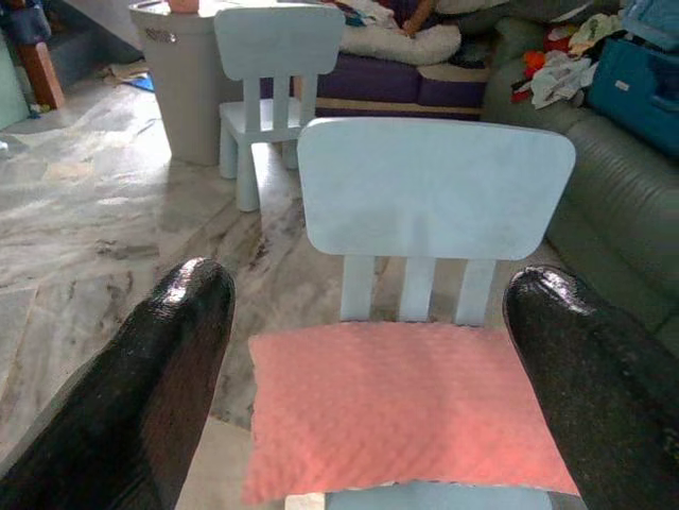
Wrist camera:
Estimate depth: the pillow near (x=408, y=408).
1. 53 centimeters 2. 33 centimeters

1

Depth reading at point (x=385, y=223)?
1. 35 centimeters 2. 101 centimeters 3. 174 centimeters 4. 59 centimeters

4

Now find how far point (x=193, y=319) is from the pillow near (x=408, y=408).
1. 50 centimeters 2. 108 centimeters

1

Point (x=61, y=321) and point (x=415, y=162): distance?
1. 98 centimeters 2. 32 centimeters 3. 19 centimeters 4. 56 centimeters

1

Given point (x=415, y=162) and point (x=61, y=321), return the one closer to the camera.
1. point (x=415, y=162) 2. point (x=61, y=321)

1

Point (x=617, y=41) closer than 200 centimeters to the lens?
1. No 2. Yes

2

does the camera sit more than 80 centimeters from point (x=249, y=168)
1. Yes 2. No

1

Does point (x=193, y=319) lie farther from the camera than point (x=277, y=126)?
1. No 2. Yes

1

